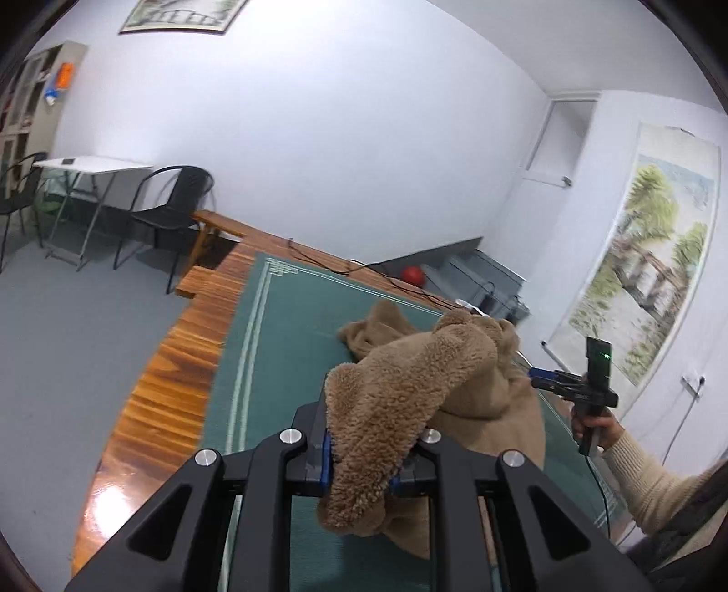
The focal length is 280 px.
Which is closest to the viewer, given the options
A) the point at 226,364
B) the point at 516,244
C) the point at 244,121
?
the point at 226,364

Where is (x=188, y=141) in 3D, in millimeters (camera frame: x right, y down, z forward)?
(-1303, -1292, 1550)

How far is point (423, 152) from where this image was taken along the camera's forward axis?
78.33 inches

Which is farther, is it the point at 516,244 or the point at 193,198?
the point at 516,244

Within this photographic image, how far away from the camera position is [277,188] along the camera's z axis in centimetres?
191.3

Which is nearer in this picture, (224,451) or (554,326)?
(224,451)

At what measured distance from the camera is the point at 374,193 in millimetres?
2089

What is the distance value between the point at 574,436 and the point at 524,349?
59.34 inches

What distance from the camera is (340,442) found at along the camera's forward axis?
0.079m

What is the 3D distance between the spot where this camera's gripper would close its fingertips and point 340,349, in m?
0.319

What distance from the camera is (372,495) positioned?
7.0cm

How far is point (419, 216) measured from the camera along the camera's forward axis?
7.392 feet

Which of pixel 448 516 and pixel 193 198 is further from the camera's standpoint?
pixel 193 198

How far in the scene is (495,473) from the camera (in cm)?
6.3

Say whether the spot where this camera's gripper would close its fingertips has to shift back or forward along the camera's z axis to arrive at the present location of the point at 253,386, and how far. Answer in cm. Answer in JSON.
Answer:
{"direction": "forward", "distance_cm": 16.9}

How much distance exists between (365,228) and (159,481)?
2.224m

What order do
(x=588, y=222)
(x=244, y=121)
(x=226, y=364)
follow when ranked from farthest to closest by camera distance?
1. (x=244, y=121)
2. (x=588, y=222)
3. (x=226, y=364)

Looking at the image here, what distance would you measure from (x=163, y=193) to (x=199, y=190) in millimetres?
373

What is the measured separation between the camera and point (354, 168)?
1960 mm

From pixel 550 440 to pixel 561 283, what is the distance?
150.5 centimetres

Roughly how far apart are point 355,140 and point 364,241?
0.841m

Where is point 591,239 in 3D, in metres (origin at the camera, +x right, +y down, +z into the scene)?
(1.551, -0.473, 1.335)

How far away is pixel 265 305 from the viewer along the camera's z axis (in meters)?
0.459

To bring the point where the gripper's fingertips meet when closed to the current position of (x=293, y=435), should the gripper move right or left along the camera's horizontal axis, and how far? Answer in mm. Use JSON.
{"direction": "left", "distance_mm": 20}

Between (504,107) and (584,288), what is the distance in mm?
1855

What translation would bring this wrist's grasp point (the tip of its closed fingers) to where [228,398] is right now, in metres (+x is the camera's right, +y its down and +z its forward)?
(-0.140, 0.060, 0.136)

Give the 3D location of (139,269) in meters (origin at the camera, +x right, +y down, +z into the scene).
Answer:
(-1.571, -0.293, 1.529)
